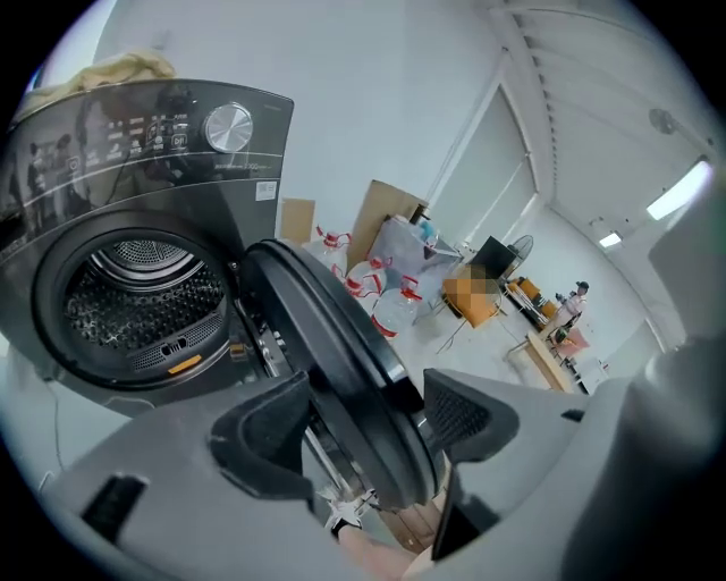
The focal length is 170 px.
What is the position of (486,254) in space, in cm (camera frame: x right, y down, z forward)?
(142.5, -40.5, 179.9)

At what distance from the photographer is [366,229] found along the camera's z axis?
1323 millimetres

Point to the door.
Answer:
[323, 340]

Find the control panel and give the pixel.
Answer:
(125,131)

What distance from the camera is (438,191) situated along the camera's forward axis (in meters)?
1.35

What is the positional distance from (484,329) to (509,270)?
99.0 centimetres

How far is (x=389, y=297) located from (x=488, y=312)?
38.68 inches

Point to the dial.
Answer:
(227, 126)

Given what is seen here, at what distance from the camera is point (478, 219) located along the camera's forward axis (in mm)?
2511

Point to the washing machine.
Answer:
(136, 274)

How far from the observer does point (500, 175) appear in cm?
190.2

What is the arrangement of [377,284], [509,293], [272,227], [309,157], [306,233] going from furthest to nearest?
[509,293] > [306,233] > [309,157] > [377,284] > [272,227]

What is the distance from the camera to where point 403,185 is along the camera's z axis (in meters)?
1.20

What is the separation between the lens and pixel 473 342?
1.92 metres

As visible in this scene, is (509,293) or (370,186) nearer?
(370,186)

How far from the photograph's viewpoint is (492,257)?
1736 millimetres

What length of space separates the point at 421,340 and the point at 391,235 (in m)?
1.04

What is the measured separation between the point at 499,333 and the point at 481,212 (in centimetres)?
202.1

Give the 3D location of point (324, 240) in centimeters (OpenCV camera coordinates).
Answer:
(-21.4, -24.8, 84.4)

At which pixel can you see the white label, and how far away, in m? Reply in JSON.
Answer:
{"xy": [264, 191], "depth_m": 0.253}

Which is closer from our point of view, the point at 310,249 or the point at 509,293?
the point at 310,249

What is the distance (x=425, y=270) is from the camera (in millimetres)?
1123
